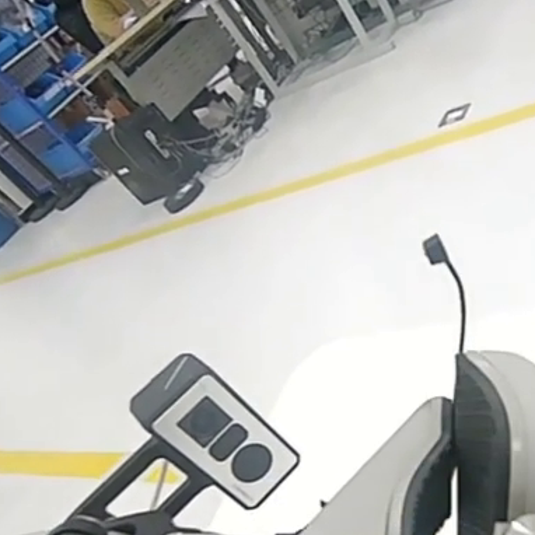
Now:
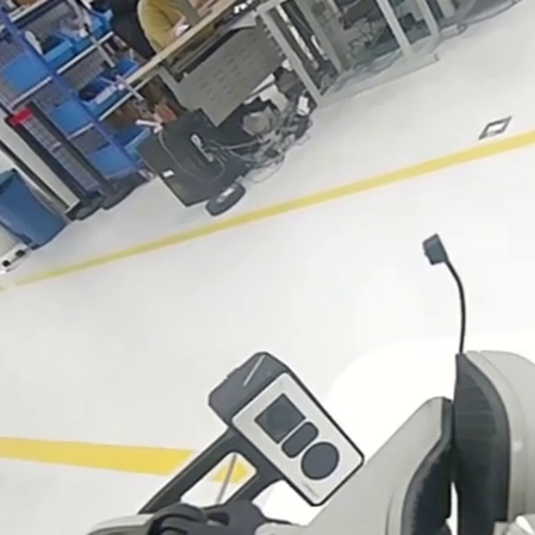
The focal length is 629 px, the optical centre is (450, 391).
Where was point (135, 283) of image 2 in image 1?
[94, 285]
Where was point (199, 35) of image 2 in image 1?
[148, 27]
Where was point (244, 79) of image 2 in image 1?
[197, 71]
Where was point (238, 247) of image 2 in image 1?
[199, 244]
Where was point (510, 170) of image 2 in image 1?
[471, 157]
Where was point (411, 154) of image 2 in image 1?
[371, 144]
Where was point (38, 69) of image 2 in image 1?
out of view
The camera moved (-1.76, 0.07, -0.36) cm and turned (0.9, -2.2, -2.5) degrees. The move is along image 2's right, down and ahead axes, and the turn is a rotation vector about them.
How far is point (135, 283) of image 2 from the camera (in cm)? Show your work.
Same point in image 1: (94, 285)
Lens distortion: small
Without the rotation = (94, 285) rotated by (-0.9, 2.2, 2.5) degrees = (131, 283)
Shift in x = 131 − 135 = -4 px, too small to triangulate
Depth ≈ 336.2 cm
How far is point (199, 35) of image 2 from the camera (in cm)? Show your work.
Same point in image 1: (148, 27)
Lens distortion: small
Without the rotation = (148, 27) rotated by (-0.9, 2.2, 2.5) degrees = (195, 34)
Shift in x = 195 − 199 = -4 px, too small to triangulate
Depth ≈ 366.7 cm
